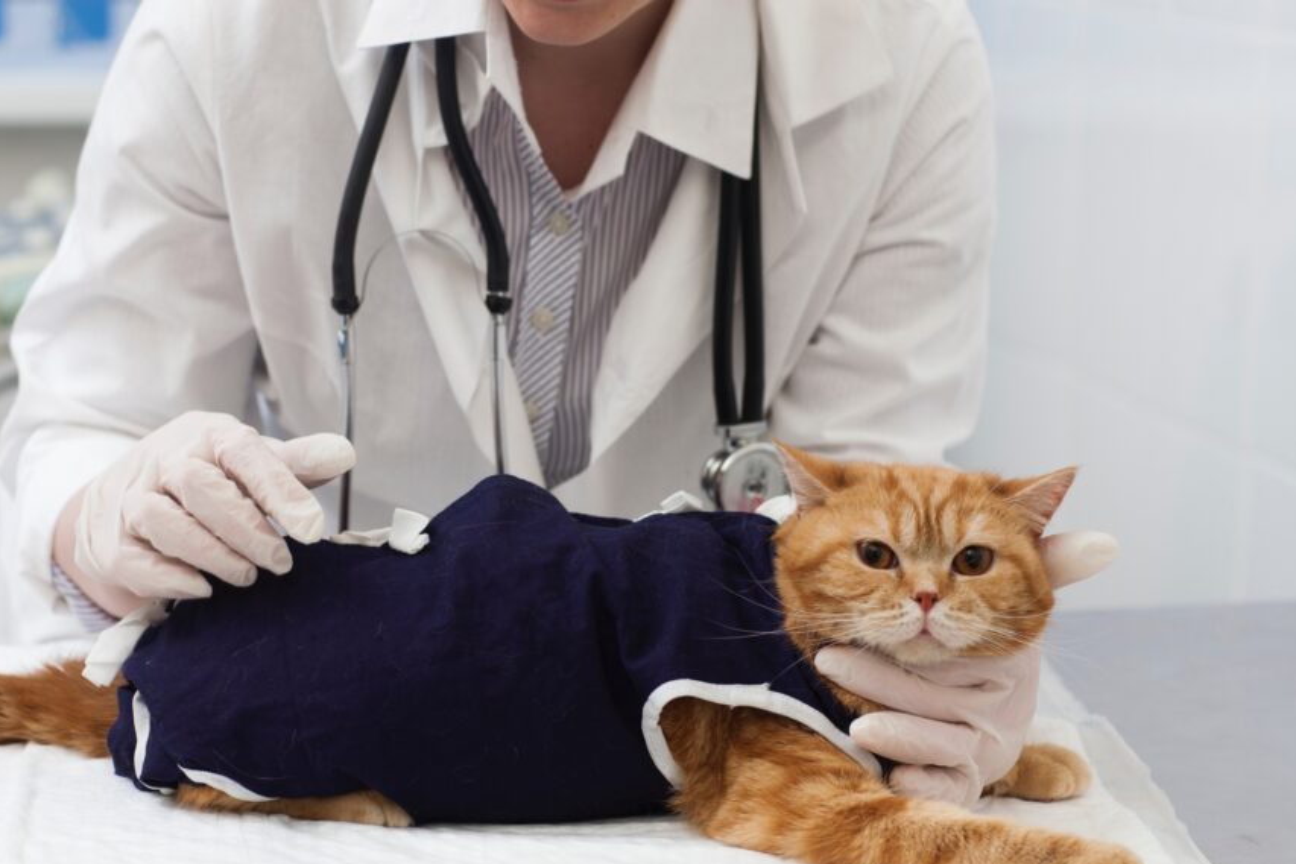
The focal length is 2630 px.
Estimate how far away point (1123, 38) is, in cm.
173.9
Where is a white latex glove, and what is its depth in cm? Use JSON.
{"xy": [959, 699], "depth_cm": 108.1}
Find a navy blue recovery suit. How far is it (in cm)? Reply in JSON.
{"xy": [464, 662], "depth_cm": 106.7}
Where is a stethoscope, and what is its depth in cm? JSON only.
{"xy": [736, 257], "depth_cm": 131.2}
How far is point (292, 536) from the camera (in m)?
1.111
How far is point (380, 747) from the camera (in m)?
1.064
